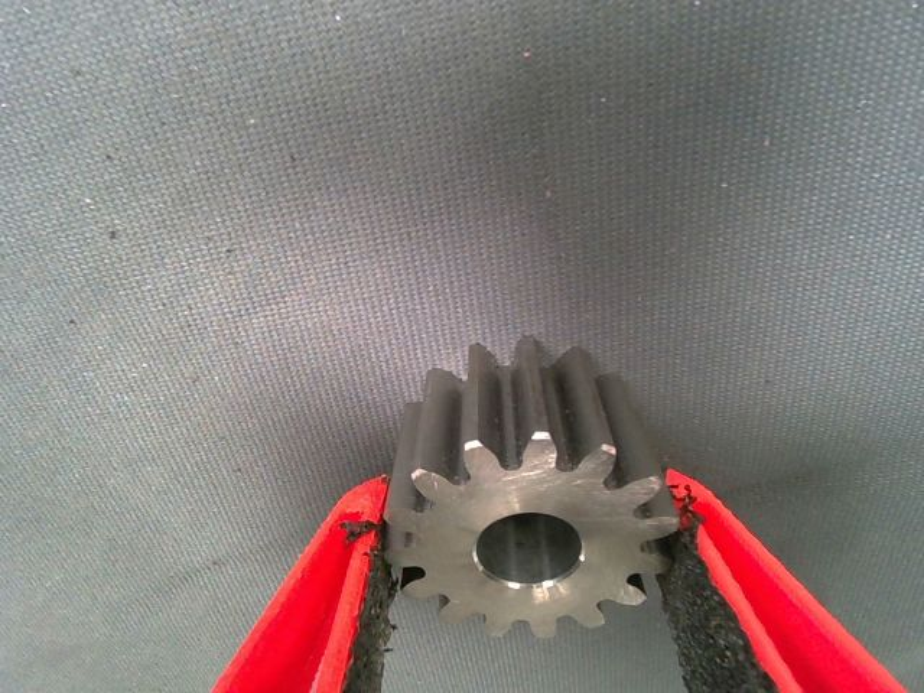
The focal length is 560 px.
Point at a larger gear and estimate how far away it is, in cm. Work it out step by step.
Location: (527, 523)
Endpoints: (394, 465), (674, 515)
Size in the image = √((674 − 394)² + (515 − 465)²) = 284 px
Physical size ≈ 4.0 cm
Distance from the camera = focal length × physical size ÷ size in the image = 560 × 4.0 ÷ 284 = 7.9 cm
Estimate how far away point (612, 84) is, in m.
0.074
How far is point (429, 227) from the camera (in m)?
0.083
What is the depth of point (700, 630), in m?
0.073
